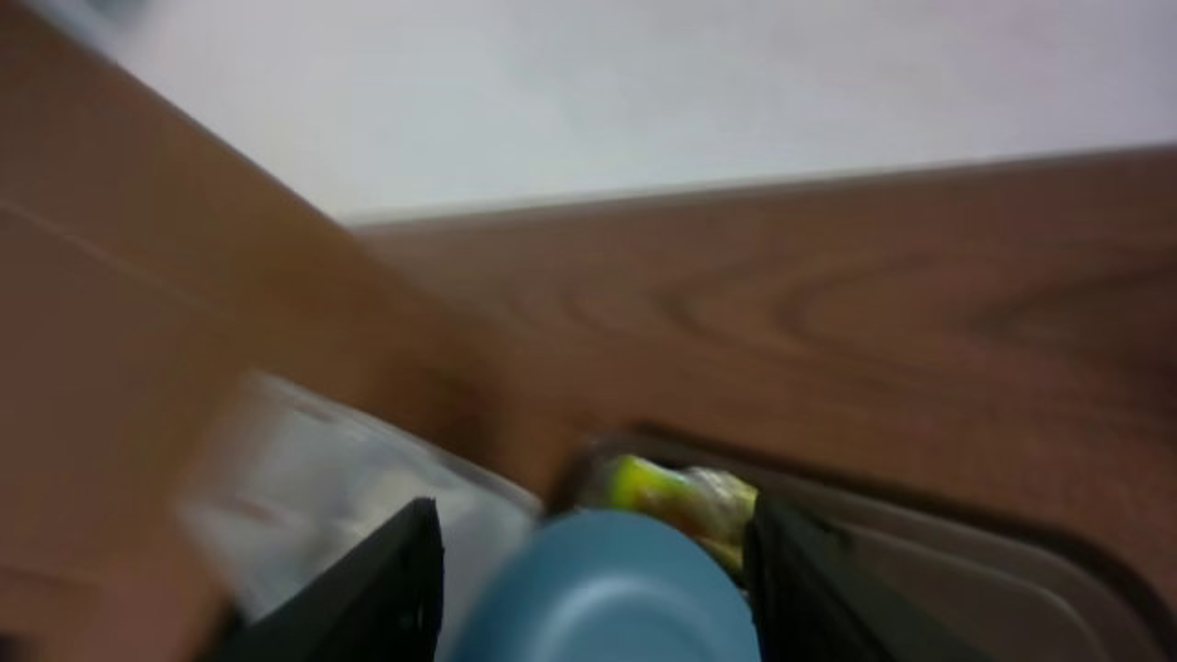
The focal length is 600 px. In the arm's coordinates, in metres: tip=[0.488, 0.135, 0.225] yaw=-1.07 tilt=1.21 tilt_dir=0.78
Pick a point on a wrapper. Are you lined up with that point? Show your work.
Wrapper: pixel (672, 493)
Spot straight below the gripper: below the image
Offset right in the image: about -0.093 m
Offset up in the image: about 0.108 m
Image right, in the arm's axes = (cos(yaw), sin(yaw)) = (cos(-1.07), sin(-1.07)) = (0.480, -0.877)
Image up, in the arm's axes = (-sin(yaw), cos(yaw)) = (0.877, 0.480)
Move = offset right * image right + offset up * image up = -0.093 * (0.480, -0.877) + 0.108 * (0.877, 0.480) = (0.050, 0.133) m
New position = tip + move = (0.488, 0.135) + (0.050, 0.133) = (0.538, 0.268) m
Distance to move = sqrt(0.050^2 + 0.133^2) = 0.142 m
Lined up (within 0.02 m)? 0.142 >= 0.02, so no
